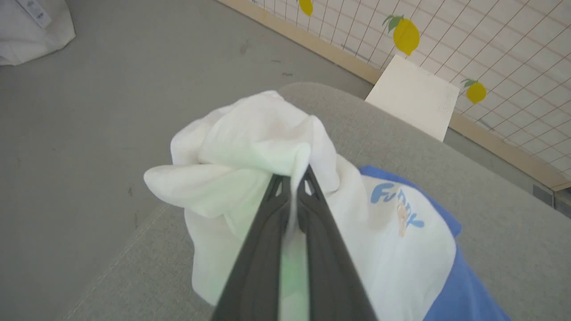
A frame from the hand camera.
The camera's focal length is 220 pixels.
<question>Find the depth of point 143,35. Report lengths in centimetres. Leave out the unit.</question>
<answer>84.2</answer>
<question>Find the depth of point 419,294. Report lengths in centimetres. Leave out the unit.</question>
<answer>14.2</answer>
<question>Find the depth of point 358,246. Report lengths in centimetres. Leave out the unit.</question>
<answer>14.0</answer>
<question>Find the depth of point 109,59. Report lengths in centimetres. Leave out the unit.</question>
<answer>77.1</answer>
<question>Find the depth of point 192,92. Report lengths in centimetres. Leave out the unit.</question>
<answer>73.5</answer>
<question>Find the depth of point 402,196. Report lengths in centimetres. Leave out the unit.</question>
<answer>16.1</answer>
